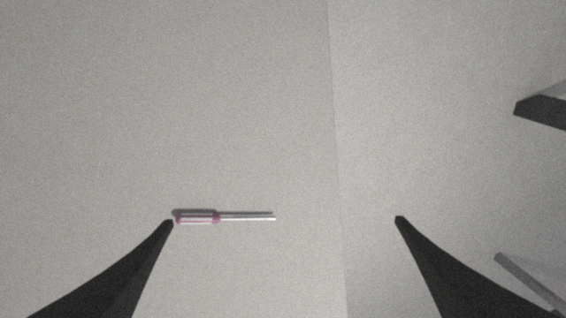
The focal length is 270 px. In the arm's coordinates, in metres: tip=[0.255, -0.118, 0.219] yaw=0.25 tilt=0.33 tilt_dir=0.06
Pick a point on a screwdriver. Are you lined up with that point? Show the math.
Screwdriver: pixel (212, 218)
Spot straight below the gripper: (224, 101)
Error right in the image ≈ -0.031 m
Error up in the image ≈ -0.133 m
Image right, in the arm's axes = (cos(yaw), sin(yaw)) = (cos(0.25), sin(0.25)) = (0.969, 0.247)
Image up, in the arm's axes = (-sin(yaw), cos(yaw)) = (-0.247, 0.969)
Move = error right · image right + error up · image up = -0.031 · (0.969, 0.247) + (-0.133) · (-0.247, 0.969) = (0.003, -0.137) m
Goal = tip + move = (0.255, -0.118) + (0.003, -0.137) = (0.258, -0.255) m
Length of the move = √(0.003² + (-0.137)²) = 0.137 m
Lined up (within 0.02 m)? 0.137 ≥ 0.02, so no
